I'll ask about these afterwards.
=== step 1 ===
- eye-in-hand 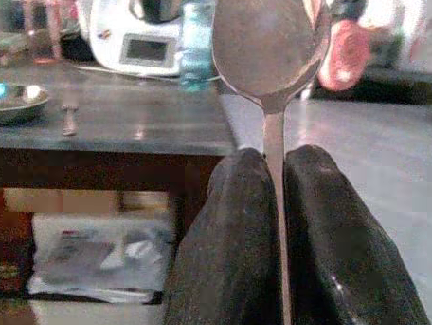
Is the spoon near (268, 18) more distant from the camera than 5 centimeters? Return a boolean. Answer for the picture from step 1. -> True
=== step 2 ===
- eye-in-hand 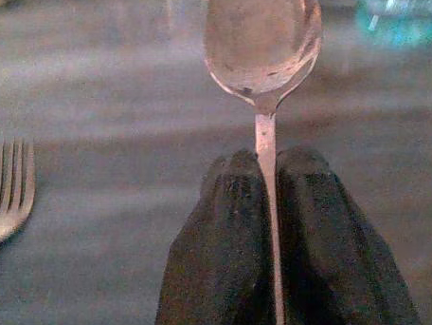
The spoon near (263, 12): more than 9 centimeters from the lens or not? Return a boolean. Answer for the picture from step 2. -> True
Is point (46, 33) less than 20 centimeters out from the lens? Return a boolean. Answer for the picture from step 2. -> False
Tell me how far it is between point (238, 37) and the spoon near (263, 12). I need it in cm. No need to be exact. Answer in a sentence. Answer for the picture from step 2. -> Point (238, 37) and the spoon near (263, 12) sit about 1 centimeter from each other.
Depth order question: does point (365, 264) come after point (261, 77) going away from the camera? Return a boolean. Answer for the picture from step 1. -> False
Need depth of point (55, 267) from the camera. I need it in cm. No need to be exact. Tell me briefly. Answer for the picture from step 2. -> Along the camera's viewing axis, point (55, 267) is 18 centimeters out.
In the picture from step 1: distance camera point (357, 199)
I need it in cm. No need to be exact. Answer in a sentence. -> The distance from the camera to point (357, 199) comes out to 7 centimeters.
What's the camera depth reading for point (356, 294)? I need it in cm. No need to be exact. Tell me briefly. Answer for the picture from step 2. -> In camera coordinates, point (356, 294) has a depth of 6 centimeters.
